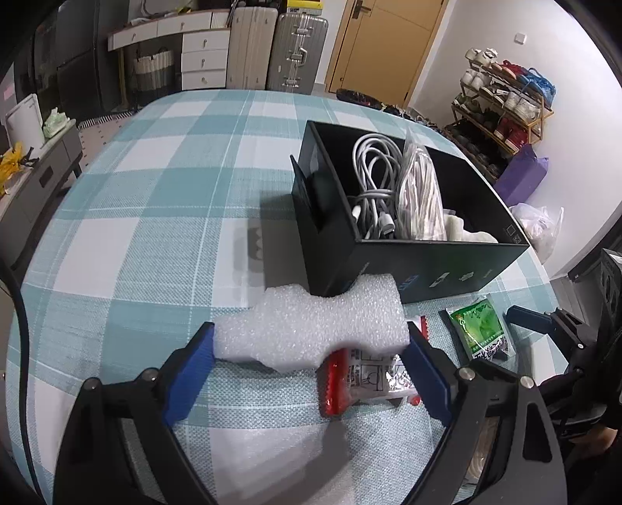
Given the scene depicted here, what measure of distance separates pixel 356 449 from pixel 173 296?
15.0cm

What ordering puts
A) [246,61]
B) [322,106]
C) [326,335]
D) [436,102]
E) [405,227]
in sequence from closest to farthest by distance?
[326,335]
[405,227]
[322,106]
[246,61]
[436,102]

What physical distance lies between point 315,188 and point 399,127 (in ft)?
1.345

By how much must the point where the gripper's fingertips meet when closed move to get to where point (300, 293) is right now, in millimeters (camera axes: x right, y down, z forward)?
(-4, -18, -18)

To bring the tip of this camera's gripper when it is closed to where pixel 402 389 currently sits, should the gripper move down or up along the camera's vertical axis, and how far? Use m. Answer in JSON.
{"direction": "down", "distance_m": 0.037}

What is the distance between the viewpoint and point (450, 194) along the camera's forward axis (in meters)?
0.241

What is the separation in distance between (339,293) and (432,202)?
0.274ft

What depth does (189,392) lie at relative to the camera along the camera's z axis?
7.1 centimetres

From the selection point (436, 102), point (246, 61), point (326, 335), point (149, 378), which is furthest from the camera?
point (436, 102)

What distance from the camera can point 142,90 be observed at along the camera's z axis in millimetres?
1170

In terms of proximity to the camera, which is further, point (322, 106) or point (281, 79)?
point (281, 79)

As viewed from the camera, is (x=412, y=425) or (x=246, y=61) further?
(x=246, y=61)

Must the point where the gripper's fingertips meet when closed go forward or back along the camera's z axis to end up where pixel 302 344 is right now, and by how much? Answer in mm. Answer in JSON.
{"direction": "back", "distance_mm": 33}

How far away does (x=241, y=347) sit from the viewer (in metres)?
0.096

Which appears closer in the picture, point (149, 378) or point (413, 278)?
point (149, 378)

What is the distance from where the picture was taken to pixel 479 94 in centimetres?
95.8

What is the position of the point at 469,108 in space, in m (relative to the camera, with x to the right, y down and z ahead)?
(1.080, -1.004, 1.097)

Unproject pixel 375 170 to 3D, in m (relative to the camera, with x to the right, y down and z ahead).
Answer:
(0.057, -0.076, 0.192)

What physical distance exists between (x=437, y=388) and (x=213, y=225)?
7.06 inches

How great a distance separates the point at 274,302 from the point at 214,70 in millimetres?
1909

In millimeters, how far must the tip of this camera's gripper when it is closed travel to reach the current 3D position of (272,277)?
45

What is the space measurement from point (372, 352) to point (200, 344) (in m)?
0.074

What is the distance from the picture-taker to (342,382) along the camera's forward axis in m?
0.116

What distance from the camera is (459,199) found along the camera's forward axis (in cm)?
23.0

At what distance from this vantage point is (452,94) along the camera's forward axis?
1.418 metres

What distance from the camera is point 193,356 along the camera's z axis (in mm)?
80

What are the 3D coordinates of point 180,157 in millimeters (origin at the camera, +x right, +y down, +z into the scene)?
(-144, -113, 223)
